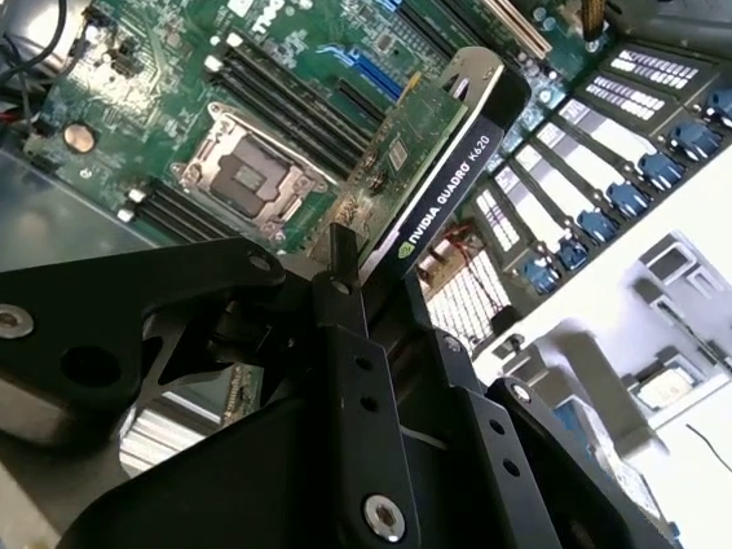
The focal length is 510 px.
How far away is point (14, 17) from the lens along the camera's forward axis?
1.089 ft

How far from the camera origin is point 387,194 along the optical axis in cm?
13.7

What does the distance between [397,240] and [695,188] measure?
0.612 feet

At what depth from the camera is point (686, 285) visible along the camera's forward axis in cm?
46.3

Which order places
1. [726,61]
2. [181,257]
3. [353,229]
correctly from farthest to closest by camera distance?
[726,61]
[353,229]
[181,257]

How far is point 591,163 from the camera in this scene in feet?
0.991

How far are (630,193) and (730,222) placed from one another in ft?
0.811

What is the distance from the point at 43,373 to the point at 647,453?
16.53 inches

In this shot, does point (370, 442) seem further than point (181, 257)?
No

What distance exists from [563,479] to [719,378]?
21.95 inches

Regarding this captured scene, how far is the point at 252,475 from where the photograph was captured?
0.068 metres

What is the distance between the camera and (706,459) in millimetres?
619

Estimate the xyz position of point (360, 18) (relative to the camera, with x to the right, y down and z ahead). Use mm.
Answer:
(-4, -166, 334)

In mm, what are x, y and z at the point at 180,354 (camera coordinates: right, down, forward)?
(-36, 15, 97)

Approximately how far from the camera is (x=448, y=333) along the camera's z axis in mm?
124

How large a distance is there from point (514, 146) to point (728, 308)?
28.0 centimetres

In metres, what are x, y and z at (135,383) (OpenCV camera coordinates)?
(-0.031, 0.015, 0.067)

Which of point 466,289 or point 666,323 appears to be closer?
point 466,289

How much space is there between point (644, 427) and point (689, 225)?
182 mm

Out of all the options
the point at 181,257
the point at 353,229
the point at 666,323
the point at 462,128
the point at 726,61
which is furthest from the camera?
the point at 666,323

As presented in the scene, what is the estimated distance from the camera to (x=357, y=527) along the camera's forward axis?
0.059 m

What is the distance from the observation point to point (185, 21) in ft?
1.084

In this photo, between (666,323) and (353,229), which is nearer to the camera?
(353,229)
